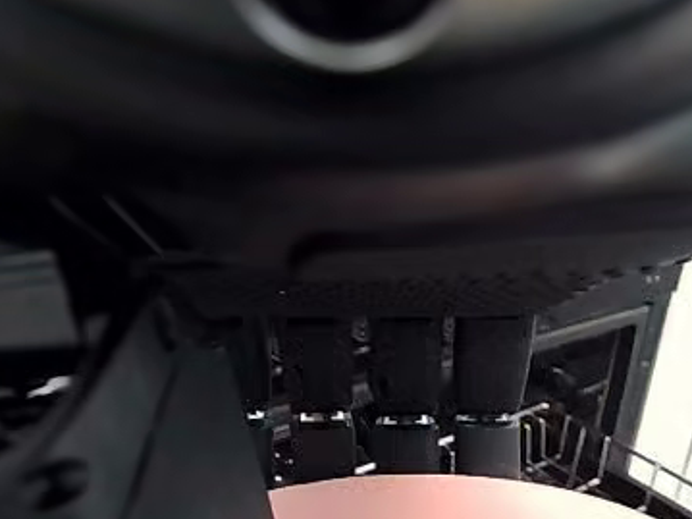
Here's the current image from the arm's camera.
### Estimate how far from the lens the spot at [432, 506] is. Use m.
Roughly 0.103 m

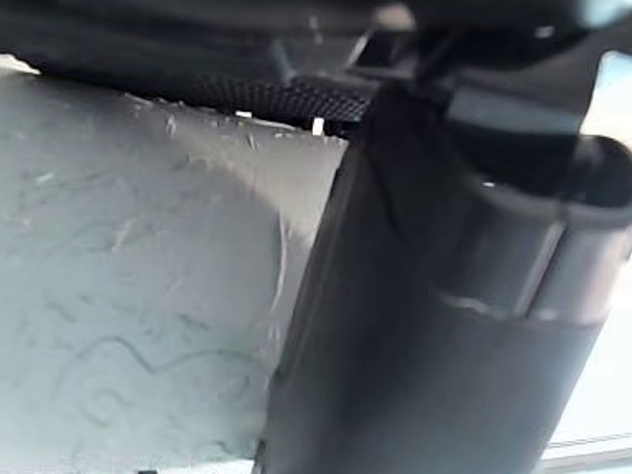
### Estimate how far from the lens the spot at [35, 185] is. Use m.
Roughly 0.081 m

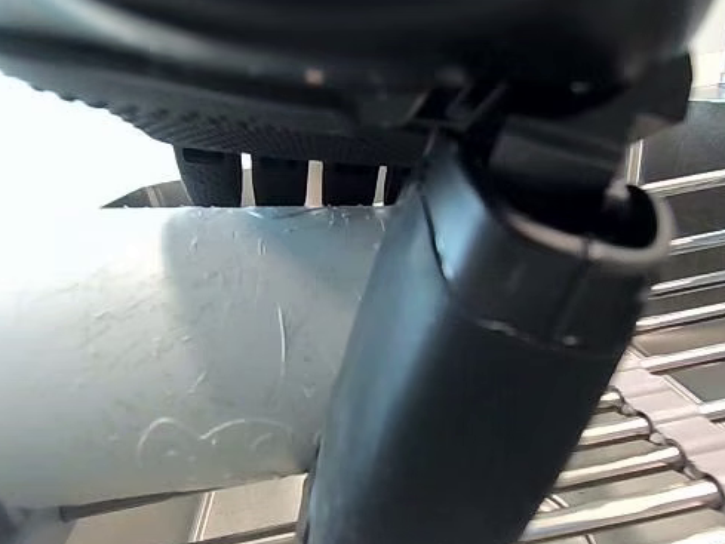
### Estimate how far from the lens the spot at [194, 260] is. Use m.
Roughly 0.095 m

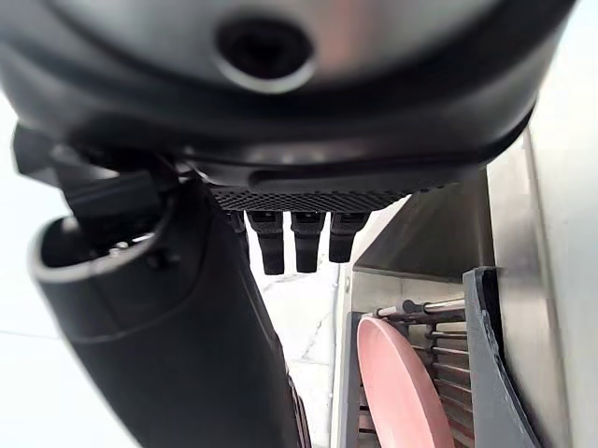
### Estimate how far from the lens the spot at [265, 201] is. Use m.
Roughly 0.093 m

